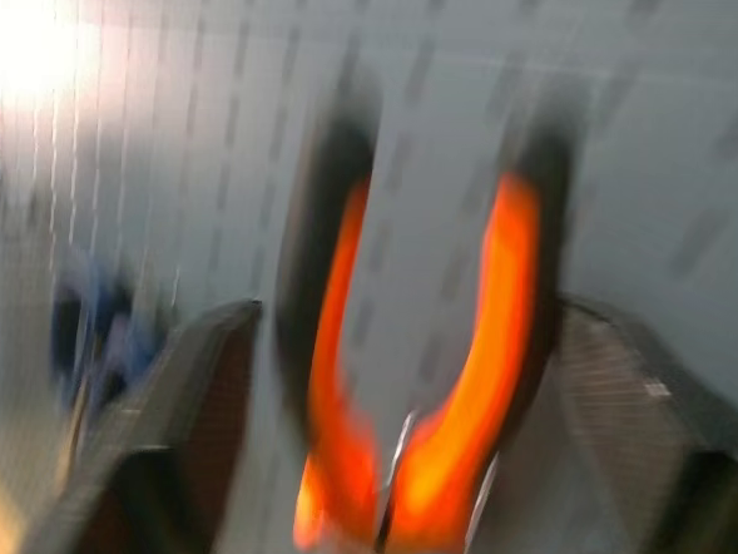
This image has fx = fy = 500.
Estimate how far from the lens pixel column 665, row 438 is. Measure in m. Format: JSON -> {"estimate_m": 0.066}
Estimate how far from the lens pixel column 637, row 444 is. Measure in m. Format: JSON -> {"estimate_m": 0.071}
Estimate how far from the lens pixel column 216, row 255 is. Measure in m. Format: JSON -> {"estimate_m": 0.182}
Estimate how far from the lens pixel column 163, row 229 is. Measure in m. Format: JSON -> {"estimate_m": 0.201}
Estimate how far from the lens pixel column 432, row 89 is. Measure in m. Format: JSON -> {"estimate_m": 0.124}
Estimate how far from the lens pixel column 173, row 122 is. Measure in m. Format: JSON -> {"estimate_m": 0.187}
